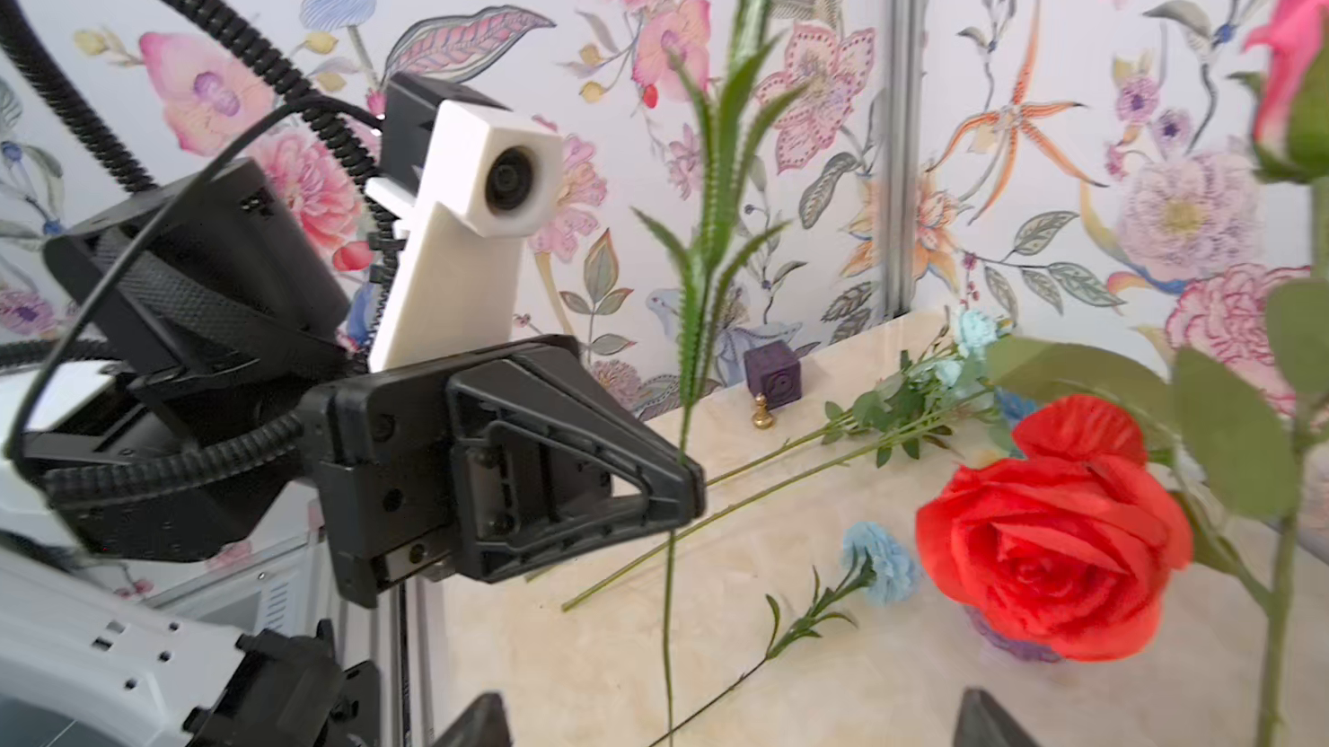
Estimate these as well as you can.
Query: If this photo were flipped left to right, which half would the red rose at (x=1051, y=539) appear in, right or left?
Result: left
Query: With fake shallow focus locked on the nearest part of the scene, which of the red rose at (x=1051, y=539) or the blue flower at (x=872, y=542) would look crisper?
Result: the red rose
